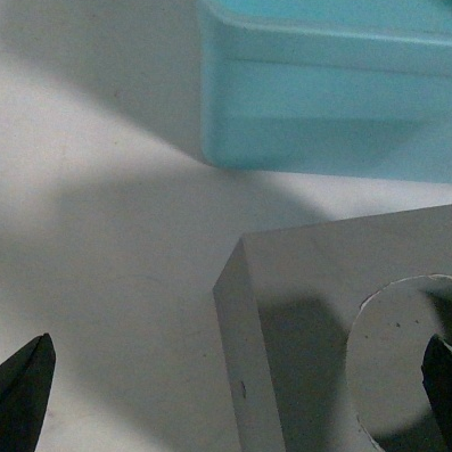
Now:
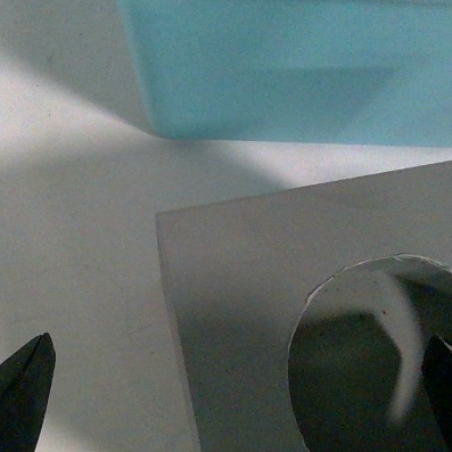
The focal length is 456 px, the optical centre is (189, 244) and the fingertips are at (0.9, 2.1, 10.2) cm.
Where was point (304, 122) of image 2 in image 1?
[339, 159]
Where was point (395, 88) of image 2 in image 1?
[422, 137]
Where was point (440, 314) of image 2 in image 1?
out of view
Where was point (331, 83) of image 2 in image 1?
[370, 131]
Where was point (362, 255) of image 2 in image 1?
[404, 273]
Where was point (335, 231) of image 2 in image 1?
[382, 254]
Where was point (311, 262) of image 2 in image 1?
[364, 278]
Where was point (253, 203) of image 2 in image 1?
[318, 229]
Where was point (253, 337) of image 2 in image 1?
[319, 336]
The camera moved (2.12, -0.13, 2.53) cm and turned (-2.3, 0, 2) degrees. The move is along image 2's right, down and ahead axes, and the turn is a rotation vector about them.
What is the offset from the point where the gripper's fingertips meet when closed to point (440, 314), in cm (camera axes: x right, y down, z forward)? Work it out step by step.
Same point in image 1: out of view, so can't triangulate
Depth ≈ 10.6 cm
Right of the camera = (x − centre x) × depth ÷ focal length = (440 − 189) × 10.6 ÷ 456 = 5.8 cm
Down from the camera = (y − centre y) × depth ÷ focal length = (314 − 244) × 10.6 ÷ 456 = 1.6 cm
From the fingertips = (right, down, depth) − fingertips = (5.8, 1.6, 10.6) − (0.9, 2.1, 10.2) = (4.9, -0.5, 0.4) cm
If I closed now, would that point be between the fingertips? maybe
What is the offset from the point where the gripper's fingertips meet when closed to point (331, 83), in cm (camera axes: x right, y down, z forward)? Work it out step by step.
Same point in image 1: (370, 131)
Lens distortion: small
Without the rotation = (370, 131) rotated by (2.3, 0, -2) degrees = (368, 105)
Parallax in x = 368 − 331 = 37 px
Pixels from centre = 368 − 189 = 179 px
Depth = (focal length × move right − pixels from centre × move ahead) ÷ parallax = (456 × 2.12 − 179 × 2.53) ÷ 37 = (966.72 − 452.87) ÷ 37 = 513.85 ÷ 37 = 13.9 cm
Right of the camera = (x − centre x) × depth ÷ focal length = (331 − 189) × 13.9 ÷ 456 = 4.3 cm
Down from the camera = (y − centre y) × depth ÷ focal length = (83 − 244) × 13.9 ÷ 456 = -4.9 cm
From the fingertips = (right, down, depth) − fingertips = (4.3, -4.9, 13.9) − (0.9, 2.1, 10.2) = (3.4, -7.0, 3.7) cm
If I closed now, would that point be between the fingertips? no
